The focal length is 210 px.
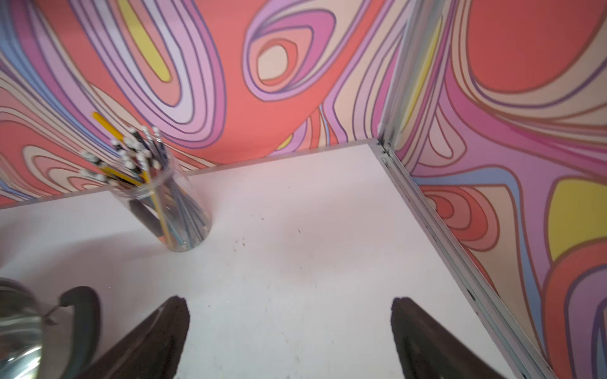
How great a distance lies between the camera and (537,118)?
0.813 feet

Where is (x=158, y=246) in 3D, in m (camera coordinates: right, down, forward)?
(-0.236, 0.094, 0.374)

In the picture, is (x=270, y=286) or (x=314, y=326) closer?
(x=314, y=326)

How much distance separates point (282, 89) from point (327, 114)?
0.380 feet

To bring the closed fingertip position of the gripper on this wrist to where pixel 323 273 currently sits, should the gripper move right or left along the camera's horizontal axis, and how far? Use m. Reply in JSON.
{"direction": "right", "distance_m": 0.046}

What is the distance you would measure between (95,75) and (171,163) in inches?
9.37

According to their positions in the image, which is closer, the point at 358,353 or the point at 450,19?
the point at 358,353

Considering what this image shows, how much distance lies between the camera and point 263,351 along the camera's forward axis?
271 millimetres

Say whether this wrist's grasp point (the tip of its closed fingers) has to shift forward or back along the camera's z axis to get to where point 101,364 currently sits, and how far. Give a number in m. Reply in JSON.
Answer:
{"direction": "back", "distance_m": 0.041}

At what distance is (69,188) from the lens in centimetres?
49.0

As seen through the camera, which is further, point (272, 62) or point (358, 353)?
point (272, 62)

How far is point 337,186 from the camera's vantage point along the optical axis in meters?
0.432

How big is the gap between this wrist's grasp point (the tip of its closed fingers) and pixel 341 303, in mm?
238

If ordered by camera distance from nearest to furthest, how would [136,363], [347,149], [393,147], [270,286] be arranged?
[136,363] → [270,286] → [347,149] → [393,147]

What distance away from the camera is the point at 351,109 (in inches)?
18.88

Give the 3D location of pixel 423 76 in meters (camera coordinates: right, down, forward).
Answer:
(0.257, -0.207, 0.418)

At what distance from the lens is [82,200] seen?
1.489 ft

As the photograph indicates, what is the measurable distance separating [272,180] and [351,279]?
23.8 centimetres

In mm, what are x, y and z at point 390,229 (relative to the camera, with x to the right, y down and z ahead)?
(169, 65, 368)

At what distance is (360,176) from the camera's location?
446mm

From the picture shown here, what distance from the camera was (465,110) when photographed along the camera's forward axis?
0.336 m

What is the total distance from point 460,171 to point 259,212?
14.22 inches

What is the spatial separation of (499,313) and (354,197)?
25.4 centimetres

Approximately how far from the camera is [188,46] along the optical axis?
35.3 cm

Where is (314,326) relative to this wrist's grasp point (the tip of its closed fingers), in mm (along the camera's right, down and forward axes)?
(29, 122, 190)

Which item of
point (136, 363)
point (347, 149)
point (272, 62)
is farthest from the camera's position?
point (347, 149)
